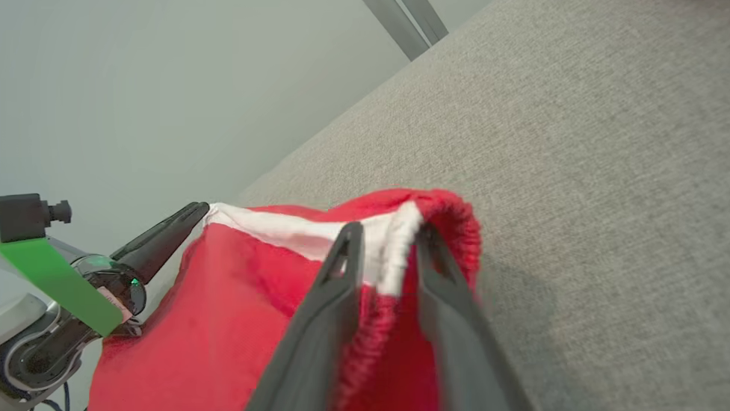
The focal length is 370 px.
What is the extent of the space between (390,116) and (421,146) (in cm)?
6.1

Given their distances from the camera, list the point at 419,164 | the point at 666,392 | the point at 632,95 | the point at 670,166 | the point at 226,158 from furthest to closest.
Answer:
1. the point at 226,158
2. the point at 419,164
3. the point at 632,95
4. the point at 670,166
5. the point at 666,392

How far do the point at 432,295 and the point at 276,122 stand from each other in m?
0.653

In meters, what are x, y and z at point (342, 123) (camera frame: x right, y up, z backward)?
(-0.020, 0.073, -0.332)

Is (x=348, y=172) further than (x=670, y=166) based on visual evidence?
Yes

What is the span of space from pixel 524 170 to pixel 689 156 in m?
0.053

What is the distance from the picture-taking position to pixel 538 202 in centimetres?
13.7

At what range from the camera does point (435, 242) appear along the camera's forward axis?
91mm

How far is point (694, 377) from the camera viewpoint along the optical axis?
8.5 cm

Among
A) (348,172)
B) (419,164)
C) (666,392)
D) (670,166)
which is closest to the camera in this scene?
(666,392)

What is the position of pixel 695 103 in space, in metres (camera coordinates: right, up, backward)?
(0.110, 0.034, -0.117)

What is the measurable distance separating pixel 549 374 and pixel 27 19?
797mm

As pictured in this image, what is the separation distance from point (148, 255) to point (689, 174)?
13.05 inches

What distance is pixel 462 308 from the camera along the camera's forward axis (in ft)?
0.236

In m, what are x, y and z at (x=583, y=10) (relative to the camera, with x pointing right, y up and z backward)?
(0.113, 0.101, -0.184)

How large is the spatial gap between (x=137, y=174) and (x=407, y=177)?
0.765m

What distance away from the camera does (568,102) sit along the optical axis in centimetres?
15.4

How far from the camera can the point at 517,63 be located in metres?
0.195

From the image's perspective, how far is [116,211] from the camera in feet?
2.818

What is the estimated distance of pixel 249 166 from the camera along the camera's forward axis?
2.487ft

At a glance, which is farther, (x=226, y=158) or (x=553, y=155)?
(x=226, y=158)

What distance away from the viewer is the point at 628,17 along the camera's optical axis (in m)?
0.159

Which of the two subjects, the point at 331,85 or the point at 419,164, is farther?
the point at 331,85
